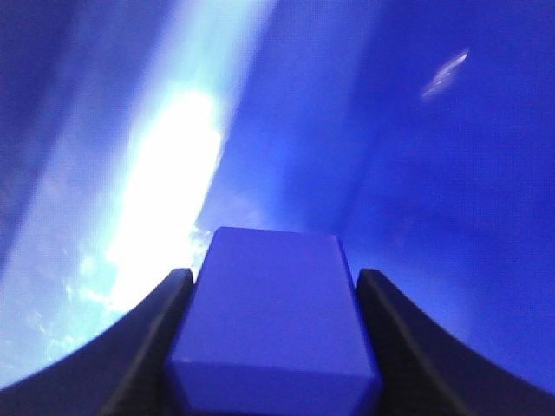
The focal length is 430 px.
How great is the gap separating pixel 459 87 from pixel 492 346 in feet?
0.54

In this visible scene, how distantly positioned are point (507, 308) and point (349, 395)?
235 millimetres

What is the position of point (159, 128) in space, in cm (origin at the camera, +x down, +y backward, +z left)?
(-4.3, -28.3, 7.9)

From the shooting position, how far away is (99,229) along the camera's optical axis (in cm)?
28.2

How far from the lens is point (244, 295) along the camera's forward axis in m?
0.10

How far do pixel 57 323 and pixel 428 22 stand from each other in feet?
1.02

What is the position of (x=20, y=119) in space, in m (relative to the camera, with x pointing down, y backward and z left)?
(-0.047, -0.271, 0.161)

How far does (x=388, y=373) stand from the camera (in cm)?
8.6

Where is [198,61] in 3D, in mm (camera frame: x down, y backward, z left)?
(-87, -284, 53)

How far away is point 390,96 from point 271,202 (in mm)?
104

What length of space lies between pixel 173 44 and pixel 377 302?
24.0 centimetres

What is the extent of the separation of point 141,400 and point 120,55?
260mm

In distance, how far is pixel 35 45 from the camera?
26.0 centimetres

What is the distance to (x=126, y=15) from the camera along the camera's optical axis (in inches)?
11.22

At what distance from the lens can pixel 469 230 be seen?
0.912ft

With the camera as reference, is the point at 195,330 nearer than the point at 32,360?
Yes

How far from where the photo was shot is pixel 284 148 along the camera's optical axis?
28.2 cm

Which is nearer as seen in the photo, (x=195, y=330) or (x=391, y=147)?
(x=195, y=330)

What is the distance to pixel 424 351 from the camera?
0.257 feet

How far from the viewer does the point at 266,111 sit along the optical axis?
283 mm

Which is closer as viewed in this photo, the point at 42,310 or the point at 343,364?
the point at 343,364
